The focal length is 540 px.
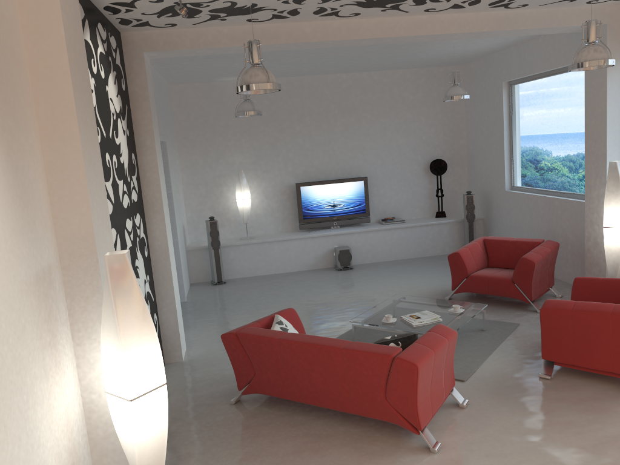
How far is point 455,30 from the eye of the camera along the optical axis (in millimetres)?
5830

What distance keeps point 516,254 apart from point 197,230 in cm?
563

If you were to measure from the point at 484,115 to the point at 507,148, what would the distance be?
0.92 meters

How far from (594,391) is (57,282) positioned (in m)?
4.22

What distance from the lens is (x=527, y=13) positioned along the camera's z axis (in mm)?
5911

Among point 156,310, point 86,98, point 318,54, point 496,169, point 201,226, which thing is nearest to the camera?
point 86,98

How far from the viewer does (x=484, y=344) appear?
223 inches

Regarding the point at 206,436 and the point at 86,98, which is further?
the point at 206,436

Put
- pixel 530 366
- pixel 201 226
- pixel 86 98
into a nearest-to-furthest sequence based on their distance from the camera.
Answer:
pixel 86 98
pixel 530 366
pixel 201 226

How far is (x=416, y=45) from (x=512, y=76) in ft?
6.55

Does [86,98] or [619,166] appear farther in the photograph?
[619,166]

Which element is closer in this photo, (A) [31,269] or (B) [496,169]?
(A) [31,269]

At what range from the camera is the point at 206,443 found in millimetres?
4209

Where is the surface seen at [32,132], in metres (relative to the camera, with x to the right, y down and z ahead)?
(-1.40, -0.50, 2.71)

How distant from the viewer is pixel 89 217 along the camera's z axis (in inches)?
114

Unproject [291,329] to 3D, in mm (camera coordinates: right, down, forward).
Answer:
(-166, 869, 4830)

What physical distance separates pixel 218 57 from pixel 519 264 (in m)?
4.73

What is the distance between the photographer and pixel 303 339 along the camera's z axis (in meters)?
4.20

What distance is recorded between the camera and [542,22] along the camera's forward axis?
595 cm

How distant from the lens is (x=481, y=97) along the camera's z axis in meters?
9.69

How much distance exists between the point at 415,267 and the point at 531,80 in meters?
3.51

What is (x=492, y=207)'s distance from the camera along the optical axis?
969 cm

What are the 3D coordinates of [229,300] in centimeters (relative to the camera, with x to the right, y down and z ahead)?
(-124, 104, 826)
